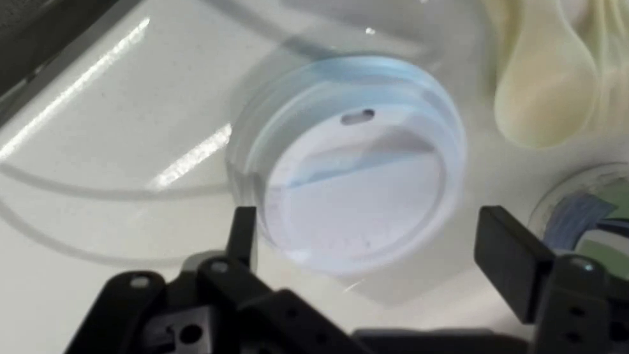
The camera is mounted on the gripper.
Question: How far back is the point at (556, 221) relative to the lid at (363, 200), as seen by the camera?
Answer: Around 3.8cm.

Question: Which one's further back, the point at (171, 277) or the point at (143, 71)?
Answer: The point at (171, 277).

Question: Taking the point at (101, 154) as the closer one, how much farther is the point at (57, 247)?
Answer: Around 2.6cm.

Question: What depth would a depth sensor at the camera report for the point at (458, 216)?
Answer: Around 23.1cm.

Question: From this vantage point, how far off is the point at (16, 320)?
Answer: Around 22.8cm.

